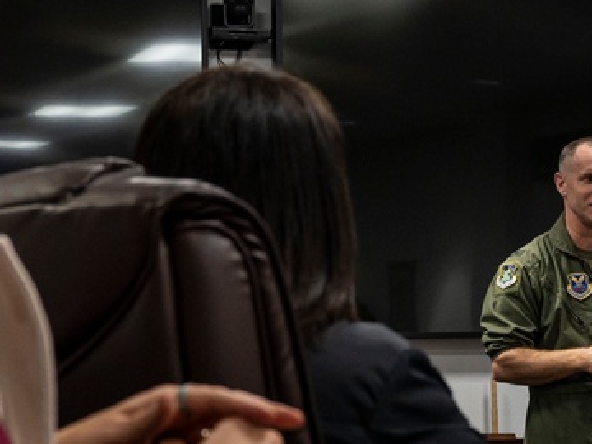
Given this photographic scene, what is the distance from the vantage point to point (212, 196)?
1428mm

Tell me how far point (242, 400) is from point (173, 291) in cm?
21

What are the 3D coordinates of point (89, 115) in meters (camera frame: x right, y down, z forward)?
(-0.70, -0.36, 6.08)

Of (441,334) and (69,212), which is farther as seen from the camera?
(441,334)

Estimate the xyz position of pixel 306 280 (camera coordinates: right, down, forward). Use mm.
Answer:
(11, 58, 1771)

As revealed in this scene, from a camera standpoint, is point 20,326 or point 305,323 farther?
point 305,323

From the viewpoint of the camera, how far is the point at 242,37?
20.4 ft

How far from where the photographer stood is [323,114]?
180 cm

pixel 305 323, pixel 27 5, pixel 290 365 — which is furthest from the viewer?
pixel 27 5

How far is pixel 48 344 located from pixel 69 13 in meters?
5.01

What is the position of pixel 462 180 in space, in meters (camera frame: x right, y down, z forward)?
(0.59, -0.15, 6.30)

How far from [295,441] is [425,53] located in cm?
501

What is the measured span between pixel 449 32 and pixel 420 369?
4701 mm

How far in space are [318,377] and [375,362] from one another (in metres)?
0.06

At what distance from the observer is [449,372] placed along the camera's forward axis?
6310 mm

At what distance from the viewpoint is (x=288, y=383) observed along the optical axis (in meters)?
1.42

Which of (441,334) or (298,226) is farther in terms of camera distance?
(441,334)

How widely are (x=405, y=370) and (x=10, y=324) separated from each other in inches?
25.5

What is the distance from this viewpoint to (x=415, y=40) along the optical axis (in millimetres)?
6318

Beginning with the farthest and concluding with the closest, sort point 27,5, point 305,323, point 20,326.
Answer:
1. point 27,5
2. point 305,323
3. point 20,326

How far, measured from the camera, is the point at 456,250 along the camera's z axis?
6.27 m

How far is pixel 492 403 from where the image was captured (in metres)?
6.20

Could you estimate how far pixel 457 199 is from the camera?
6294 mm
